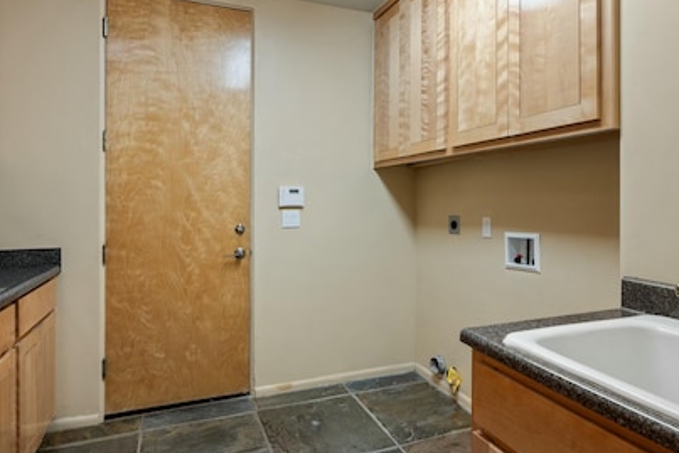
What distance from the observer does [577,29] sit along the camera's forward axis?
4.41 feet

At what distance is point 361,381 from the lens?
2.84 metres

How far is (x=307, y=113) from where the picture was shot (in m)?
2.65

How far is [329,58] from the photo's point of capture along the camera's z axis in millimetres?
2672

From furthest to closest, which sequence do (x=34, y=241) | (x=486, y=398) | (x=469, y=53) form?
(x=34, y=241) → (x=469, y=53) → (x=486, y=398)

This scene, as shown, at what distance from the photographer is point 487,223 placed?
2275 mm

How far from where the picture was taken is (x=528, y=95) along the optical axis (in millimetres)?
1539

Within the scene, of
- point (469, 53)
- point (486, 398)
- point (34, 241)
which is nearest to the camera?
point (486, 398)

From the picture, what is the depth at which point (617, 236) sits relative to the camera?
161 centimetres

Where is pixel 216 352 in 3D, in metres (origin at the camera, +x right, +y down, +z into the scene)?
(-0.73, 0.75, 2.57)

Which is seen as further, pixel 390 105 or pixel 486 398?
pixel 390 105

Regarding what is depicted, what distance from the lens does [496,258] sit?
222cm

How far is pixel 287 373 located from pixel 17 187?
182 centimetres

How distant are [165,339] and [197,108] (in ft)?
4.43

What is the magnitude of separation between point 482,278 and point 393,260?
28.8 inches

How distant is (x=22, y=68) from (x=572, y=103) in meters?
2.53

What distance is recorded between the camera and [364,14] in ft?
8.94

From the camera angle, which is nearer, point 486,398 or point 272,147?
point 486,398

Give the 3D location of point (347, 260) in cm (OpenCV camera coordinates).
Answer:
(6, 21, 281)

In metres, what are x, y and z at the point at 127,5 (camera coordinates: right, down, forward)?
(-1.18, -1.23, 2.27)

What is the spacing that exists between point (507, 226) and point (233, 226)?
1.56m

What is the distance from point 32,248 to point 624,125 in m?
2.65

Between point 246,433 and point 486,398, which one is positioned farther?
point 246,433
